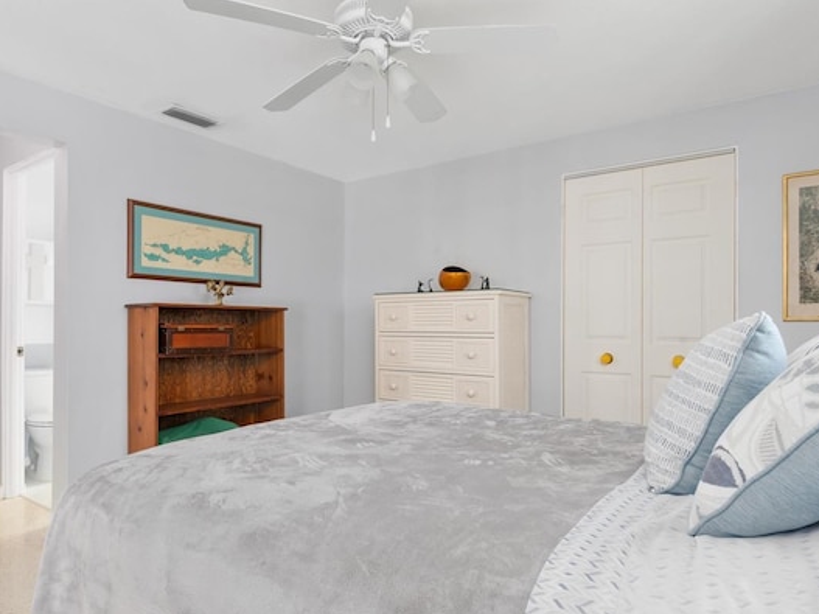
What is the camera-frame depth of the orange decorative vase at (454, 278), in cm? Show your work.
Edge pixels: (438, 278), (471, 278)
True size across the view ≈ 23.7 cm
Apparent size = 471 - 438 = 33 px
Focal length ≈ 550 px
Distance from the camera = focal length × true size / apparent size = 550 × 23.7 / 33 = 395.0 cm
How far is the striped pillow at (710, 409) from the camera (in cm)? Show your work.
Edge pixels: (769, 314), (646, 482)
True size across the view ≈ 40.8 cm
Apparent size = √((769 - 646)² + (482 - 314)²) = 208 px
Distance from the camera = focal length × true size / apparent size = 550 × 40.8 / 208 = 107.9 cm
